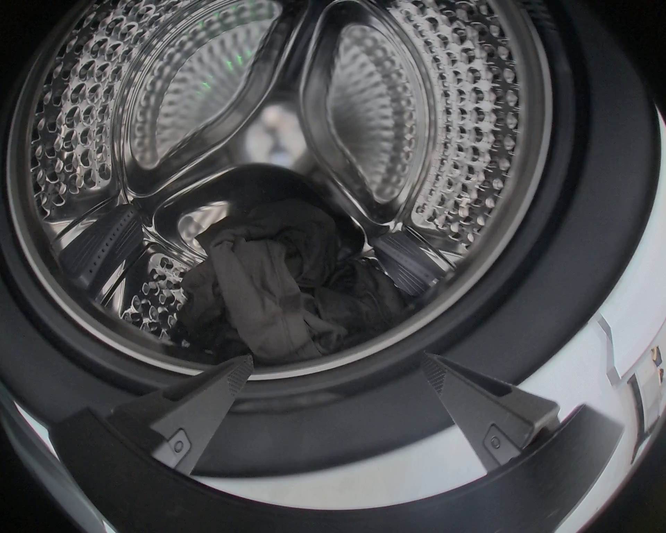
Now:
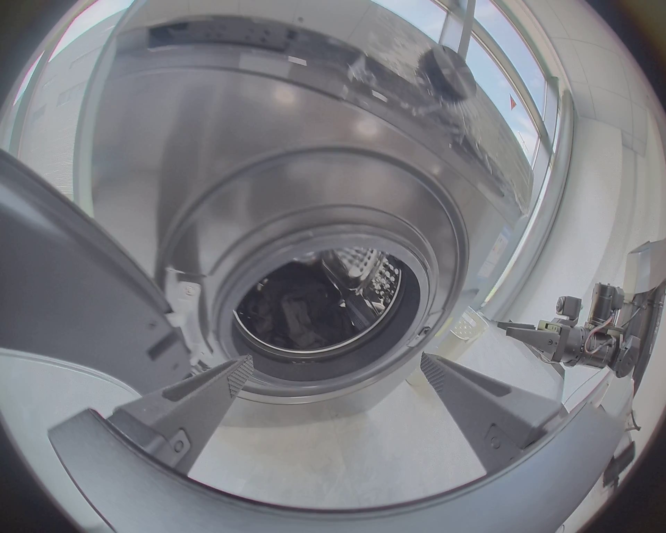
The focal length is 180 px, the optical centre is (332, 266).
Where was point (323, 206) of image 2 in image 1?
out of view
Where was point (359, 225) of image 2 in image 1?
out of view
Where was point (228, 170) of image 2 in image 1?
out of view
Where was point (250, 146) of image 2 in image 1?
out of view
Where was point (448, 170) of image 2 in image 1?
out of view
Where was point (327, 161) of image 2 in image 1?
out of view
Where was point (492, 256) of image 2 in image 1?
out of view
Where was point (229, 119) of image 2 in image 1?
out of view
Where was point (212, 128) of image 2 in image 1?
out of view
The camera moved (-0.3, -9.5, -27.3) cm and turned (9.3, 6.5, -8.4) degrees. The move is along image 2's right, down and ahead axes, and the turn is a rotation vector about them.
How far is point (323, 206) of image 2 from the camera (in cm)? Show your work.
Match in image 1: out of view, so can't triangulate
Estimated depth ≈ 14.8 cm
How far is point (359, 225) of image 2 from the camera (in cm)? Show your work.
Match in image 1: out of view, so can't triangulate
Estimated depth ≈ 16.5 cm
